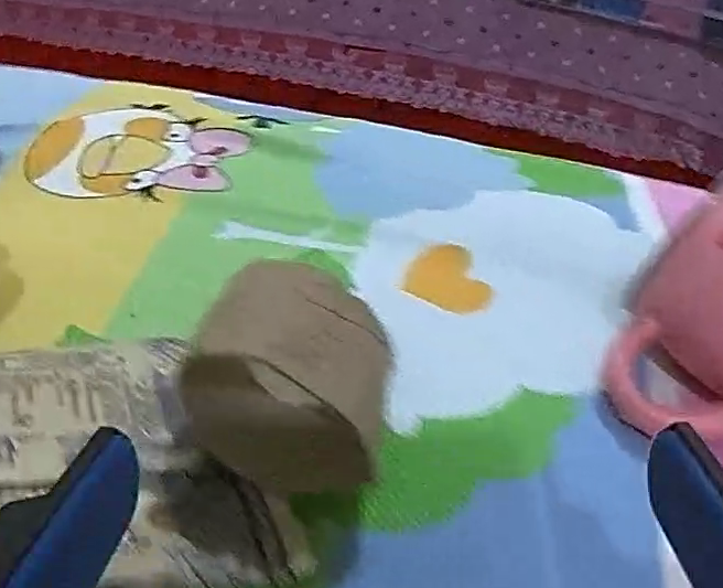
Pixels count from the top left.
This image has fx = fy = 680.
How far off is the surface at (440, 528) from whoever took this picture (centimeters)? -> approximately 18.3 centimeters
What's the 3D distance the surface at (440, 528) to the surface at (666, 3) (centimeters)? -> approximately 84.1 centimeters
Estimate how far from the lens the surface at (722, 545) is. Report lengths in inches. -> approximately 3.2 inches
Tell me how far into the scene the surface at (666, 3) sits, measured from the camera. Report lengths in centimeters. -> approximately 78.2 centimeters
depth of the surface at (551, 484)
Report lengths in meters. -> approximately 0.196 meters
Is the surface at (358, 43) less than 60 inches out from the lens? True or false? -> true
